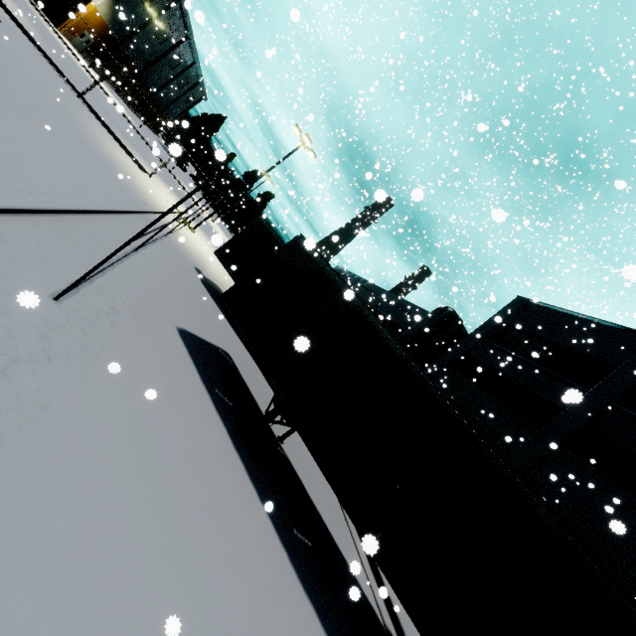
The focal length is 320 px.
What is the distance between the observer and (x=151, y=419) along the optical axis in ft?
16.8

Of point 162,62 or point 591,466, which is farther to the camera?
point 162,62

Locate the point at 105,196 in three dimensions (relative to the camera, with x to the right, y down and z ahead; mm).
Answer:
(-6651, -3816, 9969)

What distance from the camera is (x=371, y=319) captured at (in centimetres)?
708

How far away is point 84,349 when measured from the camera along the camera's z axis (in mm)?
4738

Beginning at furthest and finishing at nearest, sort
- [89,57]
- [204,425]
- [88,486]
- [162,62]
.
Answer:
[162,62] > [89,57] > [204,425] > [88,486]

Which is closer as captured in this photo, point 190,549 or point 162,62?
point 190,549

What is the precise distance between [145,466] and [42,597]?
6.06 ft

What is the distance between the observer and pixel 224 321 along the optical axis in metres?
13.3

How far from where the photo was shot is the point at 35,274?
4848mm

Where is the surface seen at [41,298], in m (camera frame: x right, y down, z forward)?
(-4.00, -0.28, 4.60)

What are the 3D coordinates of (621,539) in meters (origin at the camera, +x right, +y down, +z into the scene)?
(10.45, 7.61, 10.95)

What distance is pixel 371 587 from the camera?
8.00m

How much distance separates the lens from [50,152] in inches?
330

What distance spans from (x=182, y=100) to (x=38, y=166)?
8670 cm

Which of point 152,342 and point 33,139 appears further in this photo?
point 33,139

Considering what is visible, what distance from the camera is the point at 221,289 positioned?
1739 centimetres

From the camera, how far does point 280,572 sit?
17.4 feet

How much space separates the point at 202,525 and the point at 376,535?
9.89ft

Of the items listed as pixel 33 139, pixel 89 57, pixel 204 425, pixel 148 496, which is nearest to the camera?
pixel 148 496

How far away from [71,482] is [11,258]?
3.46 meters

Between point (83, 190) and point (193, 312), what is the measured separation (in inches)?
174

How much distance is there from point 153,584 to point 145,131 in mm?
62621
